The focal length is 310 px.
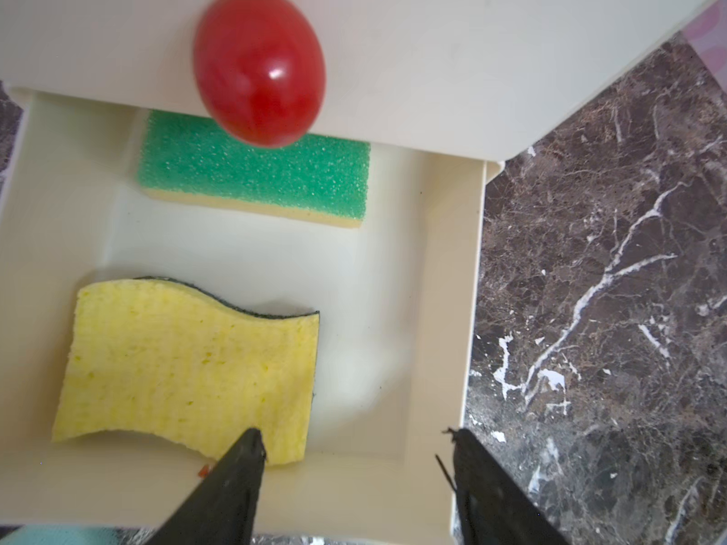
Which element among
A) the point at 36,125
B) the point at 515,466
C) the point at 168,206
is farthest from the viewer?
the point at 515,466

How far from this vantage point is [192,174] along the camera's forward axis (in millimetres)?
153

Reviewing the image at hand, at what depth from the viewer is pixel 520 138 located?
0.11 metres

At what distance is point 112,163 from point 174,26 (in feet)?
0.39

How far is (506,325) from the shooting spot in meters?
0.28

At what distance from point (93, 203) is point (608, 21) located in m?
0.21

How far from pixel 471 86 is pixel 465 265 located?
0.08 meters

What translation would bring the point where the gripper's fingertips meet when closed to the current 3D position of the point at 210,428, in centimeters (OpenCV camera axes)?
(-6.9, 1.7, 4.4)

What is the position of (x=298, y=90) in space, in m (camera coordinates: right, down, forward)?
(-0.015, -0.040, 0.071)

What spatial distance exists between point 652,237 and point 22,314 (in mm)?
484

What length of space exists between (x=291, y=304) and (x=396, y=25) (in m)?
0.14

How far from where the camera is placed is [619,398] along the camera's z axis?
28.2cm

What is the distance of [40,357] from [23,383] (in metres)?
0.01

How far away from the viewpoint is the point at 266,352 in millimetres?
148

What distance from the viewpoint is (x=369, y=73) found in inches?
3.47

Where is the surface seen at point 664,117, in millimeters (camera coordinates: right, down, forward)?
(348, -168, 361)

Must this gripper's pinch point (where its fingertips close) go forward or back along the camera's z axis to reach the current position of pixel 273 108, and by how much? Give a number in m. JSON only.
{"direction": "back", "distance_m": 0.025}

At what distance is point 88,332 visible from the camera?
13.5cm

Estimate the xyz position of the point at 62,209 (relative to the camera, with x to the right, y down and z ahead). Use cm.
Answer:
(-13.3, -2.6, 13.2)

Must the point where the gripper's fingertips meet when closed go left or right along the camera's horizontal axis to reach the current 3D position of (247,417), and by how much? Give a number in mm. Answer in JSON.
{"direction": "left", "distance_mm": 53}

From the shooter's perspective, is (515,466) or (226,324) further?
(515,466)

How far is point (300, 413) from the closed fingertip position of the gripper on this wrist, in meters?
0.06

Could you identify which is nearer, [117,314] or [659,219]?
[117,314]

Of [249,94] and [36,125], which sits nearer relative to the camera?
[249,94]

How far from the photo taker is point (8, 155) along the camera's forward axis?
23.3 centimetres

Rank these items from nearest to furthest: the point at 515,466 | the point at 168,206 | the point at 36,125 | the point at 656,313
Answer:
the point at 36,125
the point at 168,206
the point at 515,466
the point at 656,313

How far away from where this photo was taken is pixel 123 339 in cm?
13.7
